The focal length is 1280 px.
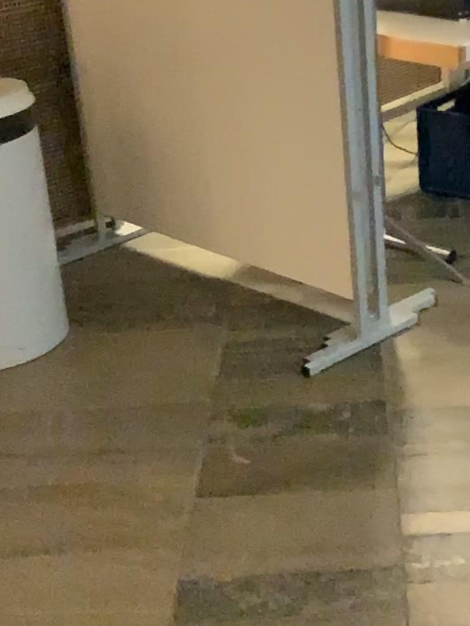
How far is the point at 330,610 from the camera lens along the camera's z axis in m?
2.50

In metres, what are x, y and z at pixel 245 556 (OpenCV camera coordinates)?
(0.02, 0.50, 2.70)

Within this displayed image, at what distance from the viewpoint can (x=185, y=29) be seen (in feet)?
11.8

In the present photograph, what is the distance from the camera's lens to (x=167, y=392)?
3.40 metres

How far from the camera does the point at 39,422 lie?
131 inches

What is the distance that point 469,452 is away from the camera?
2961 mm

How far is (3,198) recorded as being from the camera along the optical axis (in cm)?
346

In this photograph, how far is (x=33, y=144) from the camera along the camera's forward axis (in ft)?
11.7

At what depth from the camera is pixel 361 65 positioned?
325 centimetres

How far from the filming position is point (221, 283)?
3974 mm
